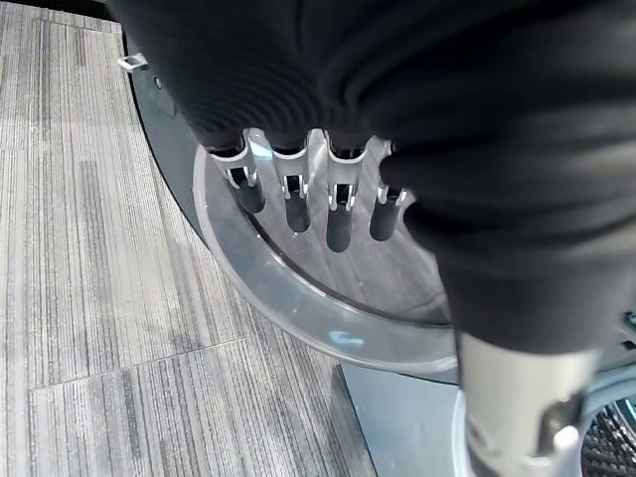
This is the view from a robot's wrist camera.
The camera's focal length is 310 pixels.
**Camera distance of the surface at (9, 126), in centimeters? Roughly is fine.**
50 cm

**Camera distance of the surface at (277, 368), in centimeters? Roughly is fine.**
53 cm

**Camera distance of the surface at (17, 134), in centimeters? Roughly is fine.**
50 cm

**Camera distance of the surface at (247, 264), in centimeters? Roughly is fine.**
22 cm

